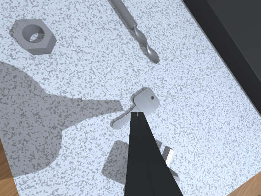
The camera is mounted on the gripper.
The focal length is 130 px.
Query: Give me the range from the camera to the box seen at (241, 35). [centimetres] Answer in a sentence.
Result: From the viewpoint of this photo, the box seen at (241, 35) is 15.9 cm away.
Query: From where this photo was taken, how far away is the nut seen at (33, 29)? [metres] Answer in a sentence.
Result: The nut seen at (33, 29) sits 0.112 m from the camera.
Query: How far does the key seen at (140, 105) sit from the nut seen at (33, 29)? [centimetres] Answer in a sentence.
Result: A string stretched from the nut seen at (33, 29) to the key seen at (140, 105) would measure 12.3 cm.
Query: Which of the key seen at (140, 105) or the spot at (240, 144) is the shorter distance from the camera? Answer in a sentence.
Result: In this photo, of the key seen at (140, 105) and the spot at (240, 144), the one closer to the camera is the key seen at (140, 105).
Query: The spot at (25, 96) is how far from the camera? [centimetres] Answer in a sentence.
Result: Seen from the camera, the spot at (25, 96) lies at a depth of 11.3 cm.
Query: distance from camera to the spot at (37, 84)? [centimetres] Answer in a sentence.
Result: Seen from the camera, the spot at (37, 84) lies at a depth of 11.6 cm.
